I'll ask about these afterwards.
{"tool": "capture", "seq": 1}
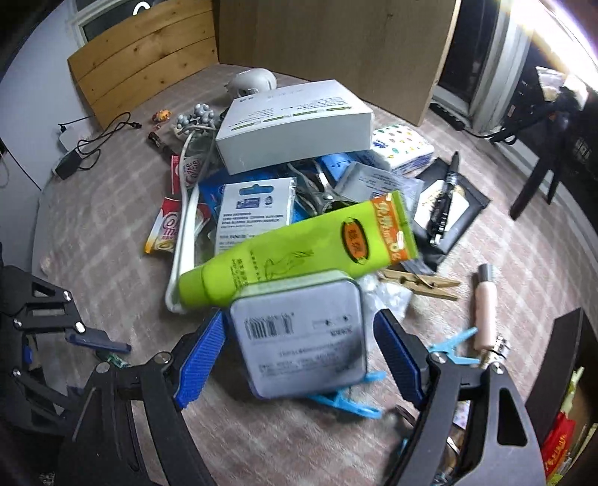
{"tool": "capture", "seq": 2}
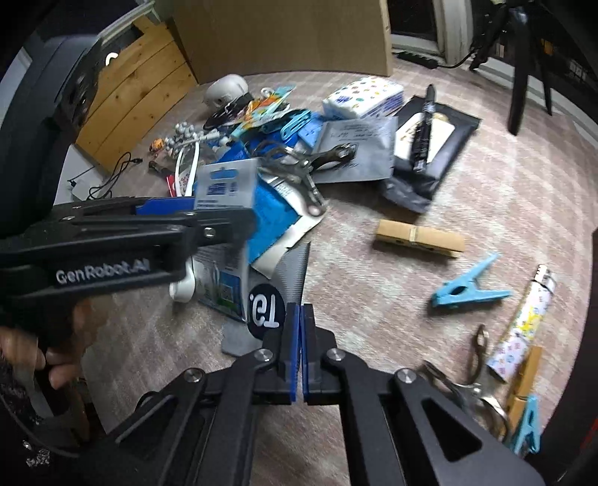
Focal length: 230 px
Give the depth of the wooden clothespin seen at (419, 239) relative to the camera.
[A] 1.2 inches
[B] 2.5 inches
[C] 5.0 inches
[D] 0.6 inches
[C] 5.0 inches
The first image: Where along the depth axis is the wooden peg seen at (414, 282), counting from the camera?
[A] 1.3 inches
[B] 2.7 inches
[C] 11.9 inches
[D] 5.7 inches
[D] 5.7 inches
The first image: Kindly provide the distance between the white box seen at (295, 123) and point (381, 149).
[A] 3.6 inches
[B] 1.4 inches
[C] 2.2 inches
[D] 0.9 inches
[A] 3.6 inches
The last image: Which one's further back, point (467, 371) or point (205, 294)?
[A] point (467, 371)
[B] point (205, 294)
[B] point (205, 294)
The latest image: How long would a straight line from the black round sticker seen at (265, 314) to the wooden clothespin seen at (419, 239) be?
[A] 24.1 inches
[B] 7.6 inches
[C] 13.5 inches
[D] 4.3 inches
[D] 4.3 inches
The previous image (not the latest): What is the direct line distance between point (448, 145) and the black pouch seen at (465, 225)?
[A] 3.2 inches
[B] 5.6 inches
[B] 5.6 inches
